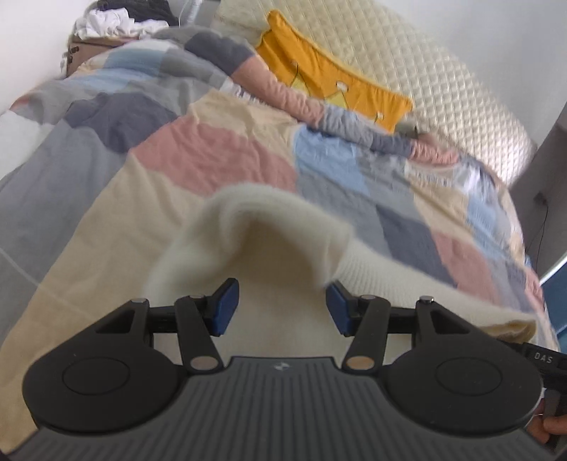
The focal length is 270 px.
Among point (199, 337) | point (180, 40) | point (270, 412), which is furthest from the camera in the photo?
point (180, 40)

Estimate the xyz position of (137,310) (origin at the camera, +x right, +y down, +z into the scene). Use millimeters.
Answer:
(-54, 32, 83)

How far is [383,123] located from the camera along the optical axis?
33.81 inches

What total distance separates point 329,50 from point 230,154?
82.5 cm

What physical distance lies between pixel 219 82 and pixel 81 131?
37.9cm

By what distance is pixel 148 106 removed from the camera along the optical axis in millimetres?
394

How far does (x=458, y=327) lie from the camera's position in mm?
71

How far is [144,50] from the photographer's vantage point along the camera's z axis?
48.5cm

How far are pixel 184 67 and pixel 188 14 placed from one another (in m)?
0.705

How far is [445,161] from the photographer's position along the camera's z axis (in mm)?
795

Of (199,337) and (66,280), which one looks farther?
(66,280)

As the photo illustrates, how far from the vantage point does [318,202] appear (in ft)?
1.438

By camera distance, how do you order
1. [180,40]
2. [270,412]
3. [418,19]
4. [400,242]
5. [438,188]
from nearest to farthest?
[270,412] < [400,242] < [180,40] < [438,188] < [418,19]

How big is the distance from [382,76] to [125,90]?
98.1cm

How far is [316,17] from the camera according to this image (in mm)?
833

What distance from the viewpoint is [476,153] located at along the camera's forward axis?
1.081 metres

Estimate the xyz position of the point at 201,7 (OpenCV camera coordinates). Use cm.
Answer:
(-37.2, -96.8, 85.4)

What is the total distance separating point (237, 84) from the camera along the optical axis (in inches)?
22.59

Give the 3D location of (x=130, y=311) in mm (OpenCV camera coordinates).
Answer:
(-58, 33, 83)

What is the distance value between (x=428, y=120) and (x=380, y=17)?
0.523 meters

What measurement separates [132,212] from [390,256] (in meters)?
0.378

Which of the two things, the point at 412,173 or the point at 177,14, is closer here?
the point at 412,173

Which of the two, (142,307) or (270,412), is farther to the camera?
(142,307)
